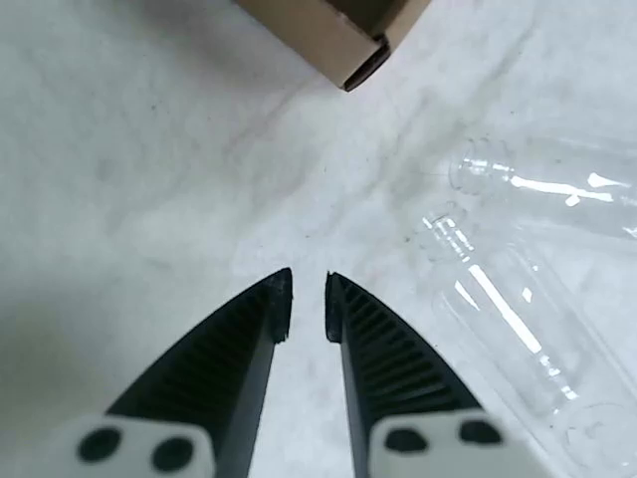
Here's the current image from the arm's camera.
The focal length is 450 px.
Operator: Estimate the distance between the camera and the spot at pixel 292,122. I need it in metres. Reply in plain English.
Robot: It's 0.169 m away.
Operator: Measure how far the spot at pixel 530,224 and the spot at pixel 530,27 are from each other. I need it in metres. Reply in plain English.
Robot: They're about 0.078 m apart.
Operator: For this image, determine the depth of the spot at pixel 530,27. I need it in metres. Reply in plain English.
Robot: I'd say 0.180 m.
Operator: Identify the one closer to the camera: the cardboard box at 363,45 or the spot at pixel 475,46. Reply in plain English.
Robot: I'd say the cardboard box at 363,45.
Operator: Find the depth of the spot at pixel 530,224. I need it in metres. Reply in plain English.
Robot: Roughly 0.186 m.
